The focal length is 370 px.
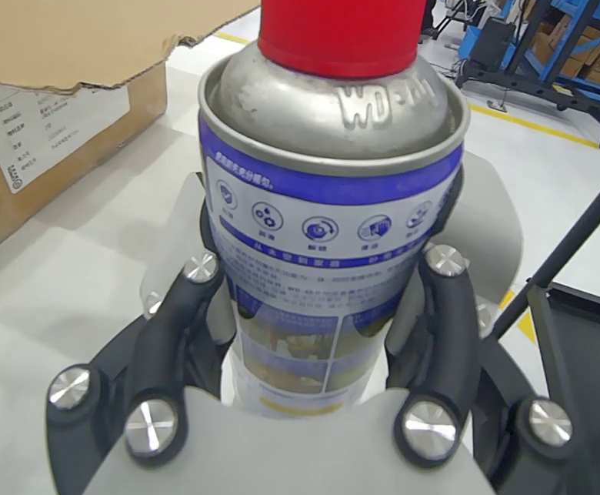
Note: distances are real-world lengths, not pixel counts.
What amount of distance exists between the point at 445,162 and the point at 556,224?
169.4cm

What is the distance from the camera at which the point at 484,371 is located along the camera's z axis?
0.081 m

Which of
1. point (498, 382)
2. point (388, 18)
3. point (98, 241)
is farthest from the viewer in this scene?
point (98, 241)

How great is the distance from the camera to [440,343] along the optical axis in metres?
0.074

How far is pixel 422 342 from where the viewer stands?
0.268 ft

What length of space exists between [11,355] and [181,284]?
0.643 feet

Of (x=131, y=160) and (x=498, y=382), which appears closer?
(x=498, y=382)

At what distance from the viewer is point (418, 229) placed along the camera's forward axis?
0.267 ft

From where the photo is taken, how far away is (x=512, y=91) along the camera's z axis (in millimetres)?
2414

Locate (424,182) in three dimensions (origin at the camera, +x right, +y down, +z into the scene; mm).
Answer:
(24, -12, 70)

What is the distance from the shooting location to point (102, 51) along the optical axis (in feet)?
0.458

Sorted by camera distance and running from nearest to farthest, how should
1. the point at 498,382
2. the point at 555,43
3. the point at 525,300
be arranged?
the point at 498,382 → the point at 525,300 → the point at 555,43

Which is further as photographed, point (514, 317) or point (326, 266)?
point (514, 317)

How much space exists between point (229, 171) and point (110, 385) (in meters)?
0.050

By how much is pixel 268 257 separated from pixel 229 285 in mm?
25

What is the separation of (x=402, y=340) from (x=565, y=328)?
601 mm

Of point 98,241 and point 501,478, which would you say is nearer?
point 501,478

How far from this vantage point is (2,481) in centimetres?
18.4

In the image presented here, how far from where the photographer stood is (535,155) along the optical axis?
179.7 cm

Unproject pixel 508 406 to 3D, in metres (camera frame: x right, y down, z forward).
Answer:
(0.041, 0.031, 0.075)

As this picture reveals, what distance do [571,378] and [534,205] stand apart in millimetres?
1235

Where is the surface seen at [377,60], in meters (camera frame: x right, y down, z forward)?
(0.014, -0.034, 0.062)

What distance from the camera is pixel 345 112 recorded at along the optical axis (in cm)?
6.4
